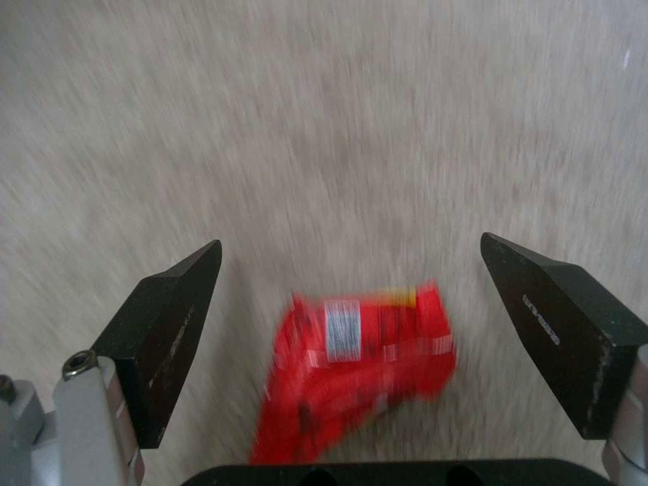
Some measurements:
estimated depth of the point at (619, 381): 0.08 m
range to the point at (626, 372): 0.08 m
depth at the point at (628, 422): 0.07 m
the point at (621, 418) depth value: 0.08 m
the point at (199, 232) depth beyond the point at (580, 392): 0.09 m
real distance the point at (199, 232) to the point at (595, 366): 0.16 m
